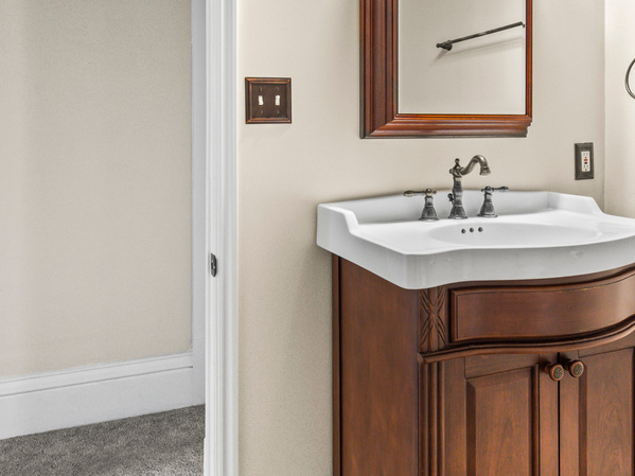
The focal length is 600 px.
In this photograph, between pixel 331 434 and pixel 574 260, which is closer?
pixel 574 260

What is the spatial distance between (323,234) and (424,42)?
0.60 metres

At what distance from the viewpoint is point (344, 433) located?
1.58 m

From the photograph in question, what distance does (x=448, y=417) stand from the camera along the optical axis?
47.0 inches

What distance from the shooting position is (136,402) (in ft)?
8.26

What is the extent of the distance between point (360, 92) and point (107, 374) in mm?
1604

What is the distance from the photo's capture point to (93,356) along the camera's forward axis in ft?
8.02

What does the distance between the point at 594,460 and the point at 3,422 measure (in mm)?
2038

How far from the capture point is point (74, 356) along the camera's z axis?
2.41 m

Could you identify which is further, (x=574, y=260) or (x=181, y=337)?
(x=181, y=337)

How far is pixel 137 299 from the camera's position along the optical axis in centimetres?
248

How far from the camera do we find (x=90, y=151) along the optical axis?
2.34m

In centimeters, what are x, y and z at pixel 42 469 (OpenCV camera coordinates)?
(-93, 77, 213)

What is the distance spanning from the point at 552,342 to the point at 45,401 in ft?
6.40

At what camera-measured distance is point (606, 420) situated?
1333 millimetres

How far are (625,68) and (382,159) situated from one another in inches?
33.9

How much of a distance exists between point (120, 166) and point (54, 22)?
23.1 inches

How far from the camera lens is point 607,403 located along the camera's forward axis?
133 centimetres

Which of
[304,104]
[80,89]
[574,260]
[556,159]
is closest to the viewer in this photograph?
[574,260]

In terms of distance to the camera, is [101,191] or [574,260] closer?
[574,260]

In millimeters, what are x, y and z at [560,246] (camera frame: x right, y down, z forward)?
(470, 15, 1155)

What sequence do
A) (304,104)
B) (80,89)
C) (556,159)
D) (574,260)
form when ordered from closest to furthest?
1. (574,260)
2. (304,104)
3. (556,159)
4. (80,89)

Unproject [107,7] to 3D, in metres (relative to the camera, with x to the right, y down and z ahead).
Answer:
(-0.81, -0.90, 2.29)
